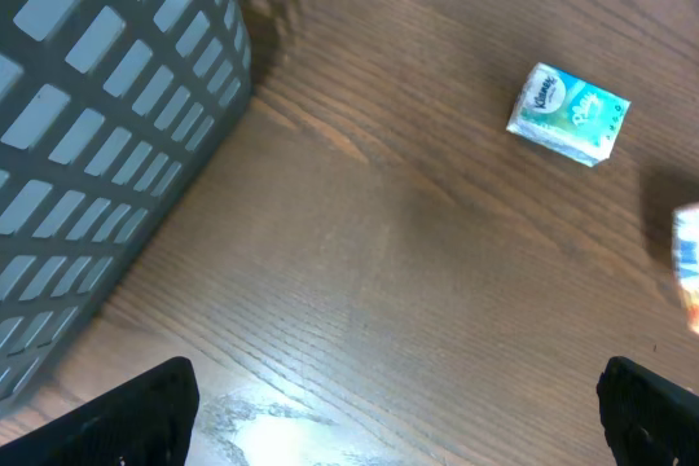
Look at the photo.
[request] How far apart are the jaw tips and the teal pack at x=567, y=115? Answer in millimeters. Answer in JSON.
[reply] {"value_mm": 274}
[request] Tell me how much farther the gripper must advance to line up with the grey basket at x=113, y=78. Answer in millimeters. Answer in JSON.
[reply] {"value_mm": 117}
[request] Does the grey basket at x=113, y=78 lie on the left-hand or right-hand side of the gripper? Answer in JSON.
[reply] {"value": "left"}
